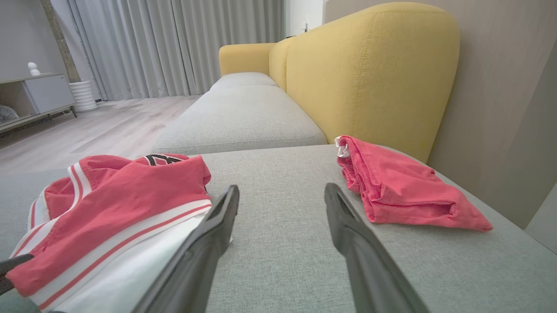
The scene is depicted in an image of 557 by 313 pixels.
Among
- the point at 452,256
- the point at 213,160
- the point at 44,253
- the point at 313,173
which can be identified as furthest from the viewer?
the point at 213,160

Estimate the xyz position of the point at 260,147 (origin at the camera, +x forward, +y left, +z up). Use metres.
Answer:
(0.641, 0.056, 0.080)

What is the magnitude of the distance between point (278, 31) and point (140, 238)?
12.099 ft

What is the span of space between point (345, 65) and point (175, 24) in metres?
3.40

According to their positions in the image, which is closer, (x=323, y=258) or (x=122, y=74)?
(x=323, y=258)

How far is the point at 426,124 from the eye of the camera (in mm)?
614

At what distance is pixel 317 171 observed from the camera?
14.43 inches

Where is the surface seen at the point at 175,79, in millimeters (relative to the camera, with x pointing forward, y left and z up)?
(3280, 1599, 1454)

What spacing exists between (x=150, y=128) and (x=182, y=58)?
1.87 meters

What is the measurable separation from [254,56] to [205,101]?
1787 mm

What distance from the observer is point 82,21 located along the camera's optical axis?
278.6cm

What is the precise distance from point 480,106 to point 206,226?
2.318 feet

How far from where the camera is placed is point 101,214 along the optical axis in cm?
19.2

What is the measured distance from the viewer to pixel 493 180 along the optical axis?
507 mm

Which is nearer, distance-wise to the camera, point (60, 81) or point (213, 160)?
point (213, 160)

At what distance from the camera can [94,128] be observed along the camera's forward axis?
1993mm

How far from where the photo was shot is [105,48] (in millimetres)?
2978

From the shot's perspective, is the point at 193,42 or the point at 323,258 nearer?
the point at 323,258

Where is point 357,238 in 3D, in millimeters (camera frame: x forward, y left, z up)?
(76, -28, -23)

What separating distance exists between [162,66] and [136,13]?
722mm

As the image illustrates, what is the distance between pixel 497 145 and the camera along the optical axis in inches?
19.13

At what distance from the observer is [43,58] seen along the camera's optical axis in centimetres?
229.9

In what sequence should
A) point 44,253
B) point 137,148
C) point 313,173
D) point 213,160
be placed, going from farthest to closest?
point 137,148, point 213,160, point 313,173, point 44,253
